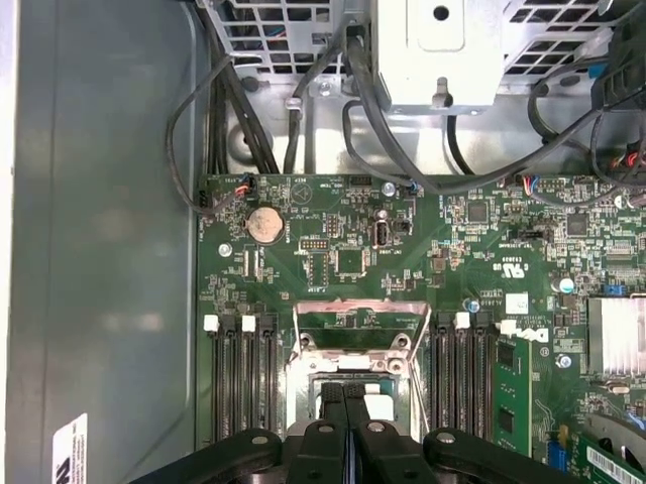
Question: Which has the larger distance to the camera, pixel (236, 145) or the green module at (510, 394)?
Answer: pixel (236, 145)

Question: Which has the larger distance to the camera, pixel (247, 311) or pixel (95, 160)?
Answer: pixel (247, 311)

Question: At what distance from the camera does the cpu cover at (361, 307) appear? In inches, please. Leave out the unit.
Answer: 9.1

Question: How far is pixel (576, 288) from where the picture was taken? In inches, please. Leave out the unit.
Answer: 9.0

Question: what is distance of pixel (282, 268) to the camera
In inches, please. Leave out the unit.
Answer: 9.1

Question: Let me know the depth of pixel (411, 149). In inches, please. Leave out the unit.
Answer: 9.7

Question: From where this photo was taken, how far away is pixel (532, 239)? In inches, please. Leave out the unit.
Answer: 8.9

